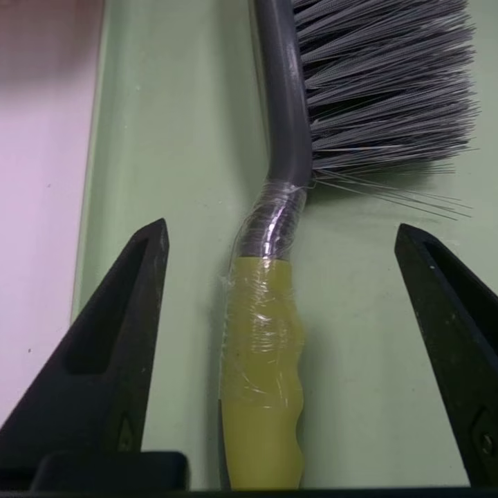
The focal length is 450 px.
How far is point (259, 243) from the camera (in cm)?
15.5
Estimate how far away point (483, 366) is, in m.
0.085
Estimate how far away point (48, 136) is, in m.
0.203
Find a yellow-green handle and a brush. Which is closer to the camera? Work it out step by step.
Yellow-green handle: at (260, 393), depth ≈ 14.5 cm
Brush: at (364, 59), depth ≈ 17.4 cm
Comparison: 14.5 < 17.4
Closer to the camera: yellow-green handle
